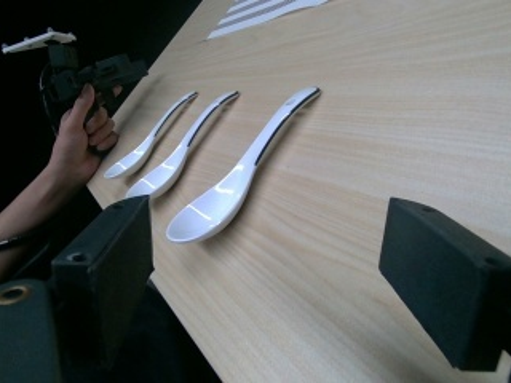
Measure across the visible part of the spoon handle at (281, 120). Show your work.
True size ≈ 6.9 cm
Edges: (244, 164), (312, 86)
Size in the image = √((312 - 244)² + (164 - 86)²) = 103 px
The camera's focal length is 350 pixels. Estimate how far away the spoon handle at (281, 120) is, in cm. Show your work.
Depth = focal length × true size / size in the image = 350 × 6.9 / 103 = 23.4 cm
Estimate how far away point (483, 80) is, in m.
0.148
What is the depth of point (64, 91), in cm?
43.9
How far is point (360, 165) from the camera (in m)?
0.169
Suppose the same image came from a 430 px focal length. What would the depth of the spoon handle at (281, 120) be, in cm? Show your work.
Depth = focal length × true size / size in the image = 430 × 6.9 / 103 = 28.8 cm
